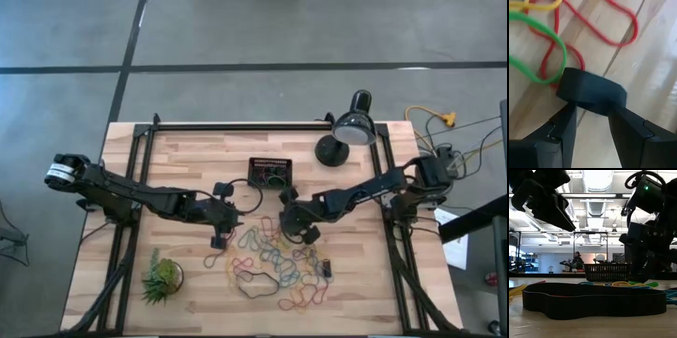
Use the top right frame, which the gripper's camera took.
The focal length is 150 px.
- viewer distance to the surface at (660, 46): 15.0 cm
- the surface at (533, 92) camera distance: 9.6 cm
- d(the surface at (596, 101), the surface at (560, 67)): 3.4 cm
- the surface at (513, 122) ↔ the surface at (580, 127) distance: 4.6 cm
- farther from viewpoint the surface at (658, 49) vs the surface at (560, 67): the surface at (658, 49)
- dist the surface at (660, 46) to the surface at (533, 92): 12.4 cm
